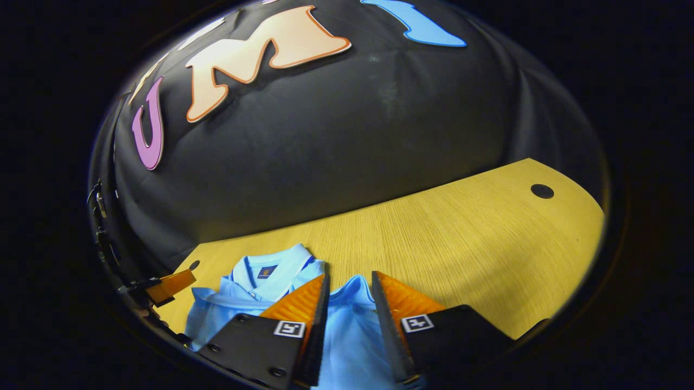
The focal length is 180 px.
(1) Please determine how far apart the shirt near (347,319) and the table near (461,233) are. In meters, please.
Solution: Somewhere around 0.185 meters.
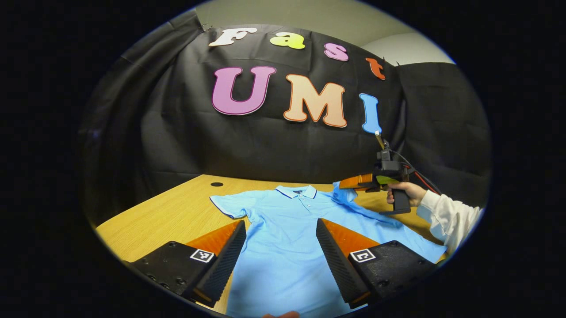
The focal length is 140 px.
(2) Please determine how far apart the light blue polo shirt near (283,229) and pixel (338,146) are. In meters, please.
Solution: Somewhere around 0.551 meters.
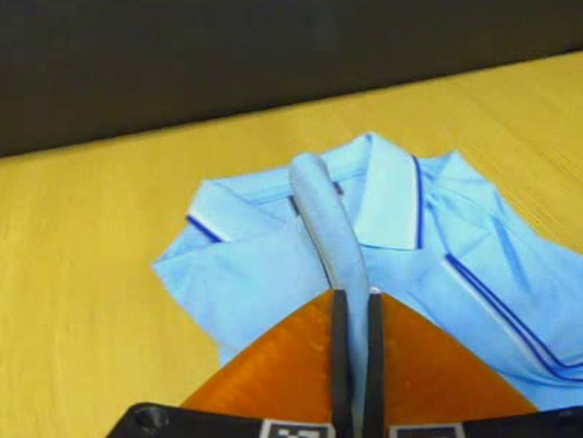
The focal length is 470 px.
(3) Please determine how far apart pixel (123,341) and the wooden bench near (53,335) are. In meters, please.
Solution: Somewhere around 0.048 meters.
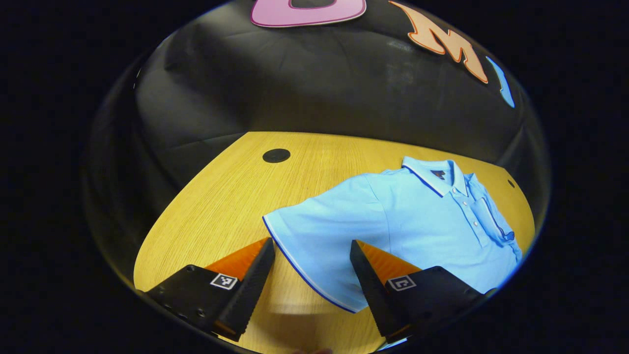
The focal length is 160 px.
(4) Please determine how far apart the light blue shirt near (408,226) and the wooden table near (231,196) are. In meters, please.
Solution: Somewhere around 0.229 meters.
